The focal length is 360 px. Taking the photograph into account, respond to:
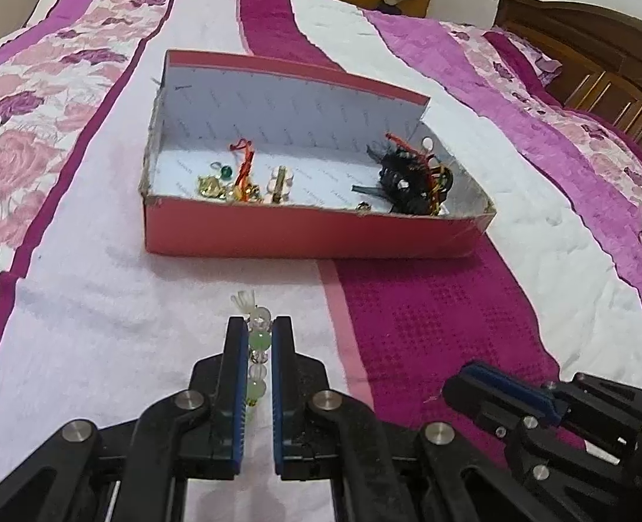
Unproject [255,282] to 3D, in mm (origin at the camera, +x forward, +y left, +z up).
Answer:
(219, 40, -13)

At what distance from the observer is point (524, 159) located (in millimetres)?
552

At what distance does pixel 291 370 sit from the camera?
9.2 cm

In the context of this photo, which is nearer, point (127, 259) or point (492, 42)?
point (127, 259)

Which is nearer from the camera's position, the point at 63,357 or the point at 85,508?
the point at 85,508

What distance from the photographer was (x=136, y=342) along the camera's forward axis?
167 millimetres

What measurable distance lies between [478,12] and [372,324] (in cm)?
249.7

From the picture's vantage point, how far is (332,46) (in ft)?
2.60

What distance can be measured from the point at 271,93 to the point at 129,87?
202 mm

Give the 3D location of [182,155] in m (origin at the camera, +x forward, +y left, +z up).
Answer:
(0.289, 0.119, 0.092)

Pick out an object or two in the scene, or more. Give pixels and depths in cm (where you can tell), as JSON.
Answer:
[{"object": "dark headboard", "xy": [617, 60]}, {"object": "red cardboard box", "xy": [311, 233], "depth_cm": 22.4}]

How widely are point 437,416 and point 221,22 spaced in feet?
3.12

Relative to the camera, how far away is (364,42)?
2.999 ft

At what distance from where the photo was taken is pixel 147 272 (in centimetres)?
19.8

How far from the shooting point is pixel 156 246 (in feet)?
0.66

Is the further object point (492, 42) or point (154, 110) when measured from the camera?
point (492, 42)

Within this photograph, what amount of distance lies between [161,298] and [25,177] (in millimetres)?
173

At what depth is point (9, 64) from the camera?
0.37m
